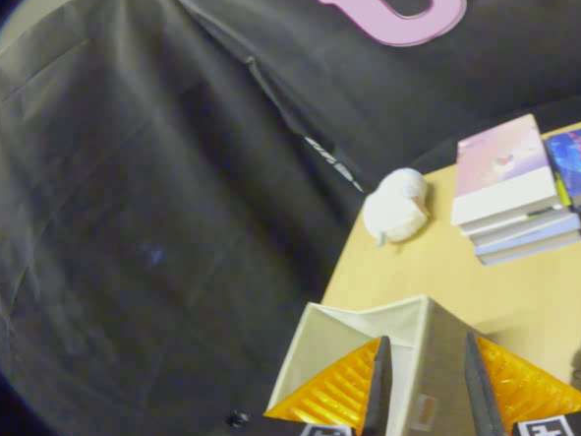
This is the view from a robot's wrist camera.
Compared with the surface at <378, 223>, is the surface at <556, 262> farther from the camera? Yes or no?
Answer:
No
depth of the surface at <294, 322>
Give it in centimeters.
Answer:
The surface at <294, 322> sits 80.8 cm from the camera.
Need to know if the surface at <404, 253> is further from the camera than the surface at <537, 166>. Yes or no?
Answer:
Yes
